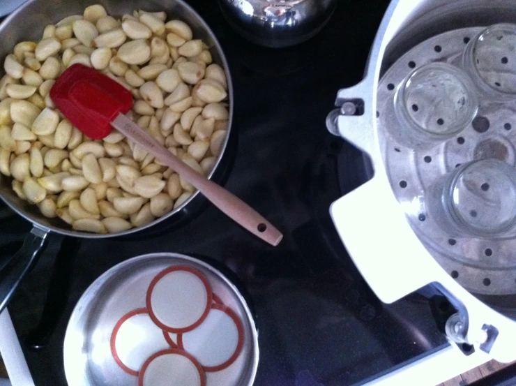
In the real world, how wide is the glass mason jar located at (432, 106)? I need it in mm. Return JSON.
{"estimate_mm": 73}
The spatula wooden handle located at (201, 183), length end to end? I need it in mm. Return JSON.
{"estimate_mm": 184}
What is the distance between the camera and the red silicone spatula? I need it in mm. Return JSON.
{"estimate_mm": 628}
